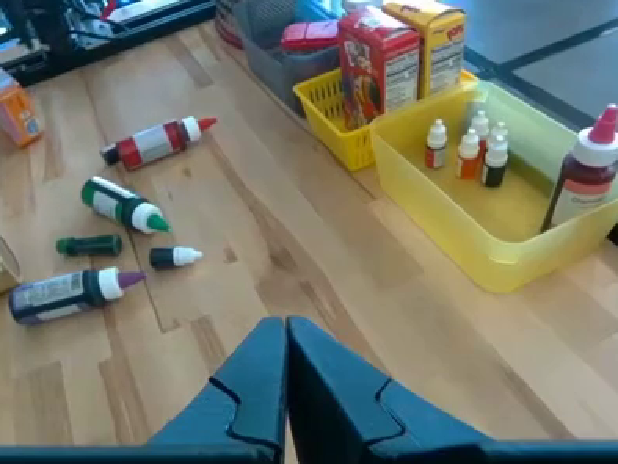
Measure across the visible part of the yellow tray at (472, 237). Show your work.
Actual size ≈ 19.0 cm
Edge pixels: (429, 98), (585, 255)
Size in pixels = √((585 - 429)² + (255 - 98)²) = 221 px
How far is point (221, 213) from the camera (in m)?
0.51
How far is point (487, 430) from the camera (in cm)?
32.5
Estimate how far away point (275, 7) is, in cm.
67.8
